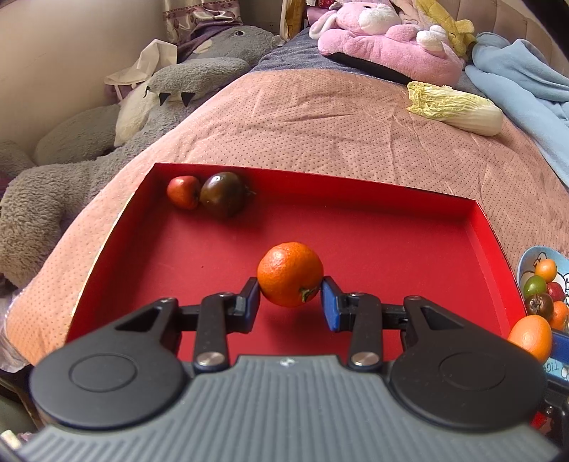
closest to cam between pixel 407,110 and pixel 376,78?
Pixel 407,110

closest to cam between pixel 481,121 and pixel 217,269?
Pixel 217,269

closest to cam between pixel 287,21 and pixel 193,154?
Pixel 193,154

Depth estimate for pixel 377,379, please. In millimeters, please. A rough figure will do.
53 millimetres

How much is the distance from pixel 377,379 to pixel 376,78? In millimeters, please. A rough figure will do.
596 millimetres

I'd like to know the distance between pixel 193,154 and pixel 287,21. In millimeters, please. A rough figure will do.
1223 millimetres

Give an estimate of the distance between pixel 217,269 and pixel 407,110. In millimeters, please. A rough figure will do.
427 millimetres

